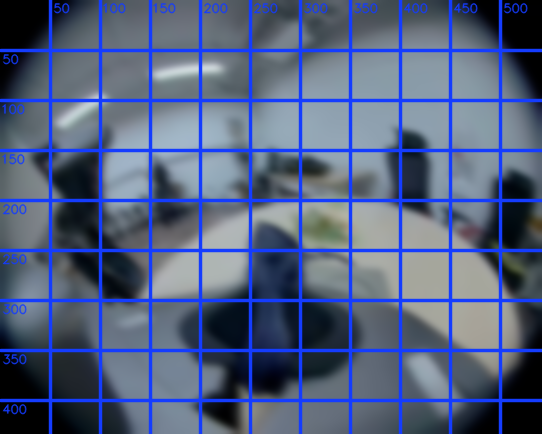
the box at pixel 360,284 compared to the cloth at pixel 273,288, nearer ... The cloth.
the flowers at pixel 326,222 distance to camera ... 0.3m.
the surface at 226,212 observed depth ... 2.8m.
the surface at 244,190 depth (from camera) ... 3.9m.
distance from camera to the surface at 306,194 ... 2.9m.
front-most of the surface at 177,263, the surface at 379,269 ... The surface at 379,269.
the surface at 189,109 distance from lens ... 2.4m.
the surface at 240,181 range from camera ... 3.9m.
